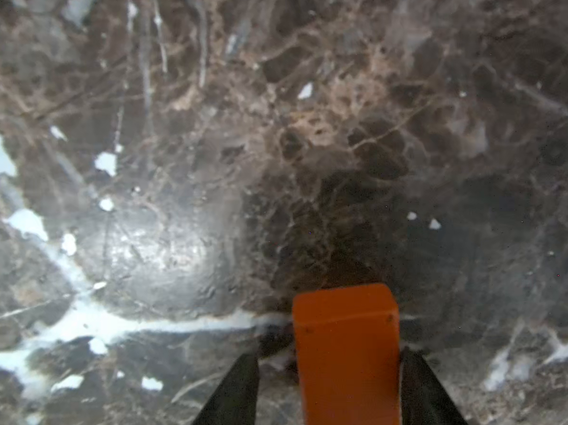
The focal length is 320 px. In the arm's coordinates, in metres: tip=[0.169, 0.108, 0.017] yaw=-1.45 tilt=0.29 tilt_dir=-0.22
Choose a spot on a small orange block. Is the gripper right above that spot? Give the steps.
Small orange block: pixel (347, 337)
Where the gripper would land: (328, 368)
Offset right in the picture ≈ 0.005 m
Offset up in the picture ≈ 0.013 m
Picture right, in the arm's axes = (cos(yaw), sin(yaw)) = (cos(-1.45), sin(-1.45)) = (0.121, -0.993)
Picture up, in the arm's axes = (-sin(yaw), cos(yaw)) = (0.993, 0.121)
Move = offset right · picture right + offset up · picture up = 0.005 · (0.121, -0.993) + 0.013 · (0.993, 0.121) = (0.014, -0.003) m
New position = tip + move = (0.169, 0.108) + (0.014, -0.003) = (0.183, 0.105) m
Length of the move = √(0.014² + (-0.003)²) = 0.014 m
Lined up (within 0.02 m)? 0.014 < 0.02, so yes
